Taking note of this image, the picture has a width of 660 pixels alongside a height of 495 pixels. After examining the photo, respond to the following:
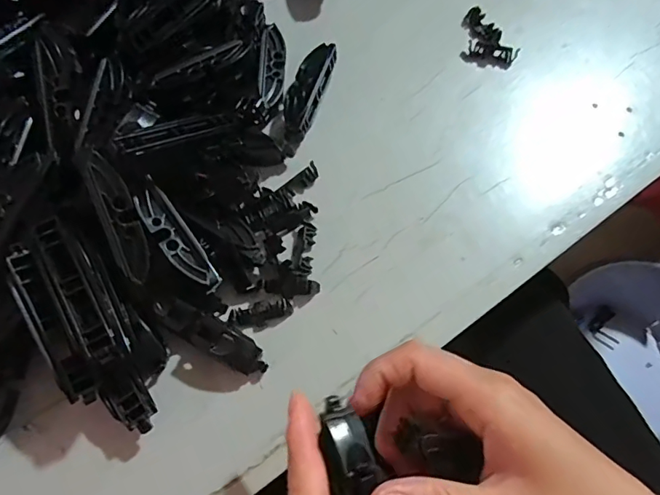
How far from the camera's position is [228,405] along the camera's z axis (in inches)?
10.03

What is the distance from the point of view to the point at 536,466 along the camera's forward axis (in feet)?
0.590

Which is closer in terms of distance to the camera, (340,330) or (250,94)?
(340,330)

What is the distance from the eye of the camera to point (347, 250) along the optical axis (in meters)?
0.291

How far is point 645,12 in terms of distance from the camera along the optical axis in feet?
1.245

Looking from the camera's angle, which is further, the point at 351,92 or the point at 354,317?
the point at 351,92

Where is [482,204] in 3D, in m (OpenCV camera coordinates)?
(0.096, -0.027, 0.306)

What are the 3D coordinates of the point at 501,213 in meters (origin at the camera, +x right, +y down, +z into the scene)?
(0.107, -0.021, 0.305)

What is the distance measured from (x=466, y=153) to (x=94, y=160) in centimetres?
22.2

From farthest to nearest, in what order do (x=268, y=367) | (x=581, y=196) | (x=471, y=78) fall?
(x=471, y=78) > (x=581, y=196) > (x=268, y=367)

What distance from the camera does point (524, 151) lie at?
0.323m

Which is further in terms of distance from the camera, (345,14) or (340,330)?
(345,14)

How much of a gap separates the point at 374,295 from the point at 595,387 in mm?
219

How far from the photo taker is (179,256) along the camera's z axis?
0.261m

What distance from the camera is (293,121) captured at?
0.311 m

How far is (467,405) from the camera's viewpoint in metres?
0.196

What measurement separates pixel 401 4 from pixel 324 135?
0.458ft

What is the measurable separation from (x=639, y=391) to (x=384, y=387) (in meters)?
0.768

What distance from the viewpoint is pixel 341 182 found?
1.006 ft

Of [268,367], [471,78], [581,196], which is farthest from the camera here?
[471,78]

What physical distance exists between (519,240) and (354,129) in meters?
0.128

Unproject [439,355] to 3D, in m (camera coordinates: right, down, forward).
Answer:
(0.047, 0.047, 0.210)

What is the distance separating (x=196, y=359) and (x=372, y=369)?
0.339 ft
